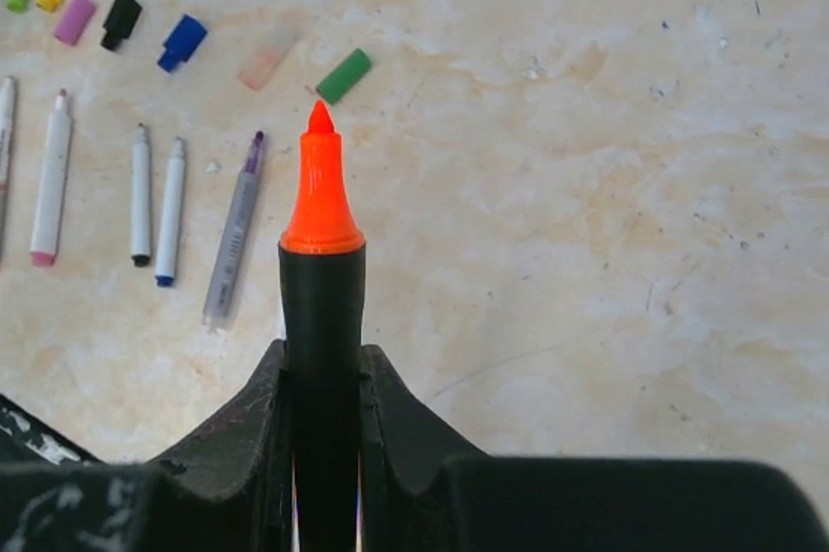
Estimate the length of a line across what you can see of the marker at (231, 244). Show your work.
True span ≈ 10.3 cm
Edge pixels: (213, 325), (258, 133)
Apparent span = sqrt((258 - 213)^2 + (325 - 133)^2) = 197 px
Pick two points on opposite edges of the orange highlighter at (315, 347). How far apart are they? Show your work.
True span ≈ 1.4 cm
Edge pixels: (286, 347), (360, 347)
Apparent span = 360 - 286 = 74 px
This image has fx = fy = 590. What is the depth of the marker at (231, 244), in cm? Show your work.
Depth = focal length * true span / apparent span = 590 * 10.3 / 197 = 30.8 cm
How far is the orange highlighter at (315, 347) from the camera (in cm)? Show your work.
Depth = focal length * true span / apparent span = 590 * 1.4 / 74 = 11.2 cm
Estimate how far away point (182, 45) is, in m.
0.337
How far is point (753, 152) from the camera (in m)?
0.249
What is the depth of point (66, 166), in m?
0.351
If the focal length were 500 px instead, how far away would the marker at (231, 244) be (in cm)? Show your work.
Depth = focal length * true span / apparent span = 500 * 10.3 / 197 = 26.1 cm
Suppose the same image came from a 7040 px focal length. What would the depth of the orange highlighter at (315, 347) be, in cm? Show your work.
Depth = focal length * true span / apparent span = 7040 * 1.4 / 74 = 133.2 cm
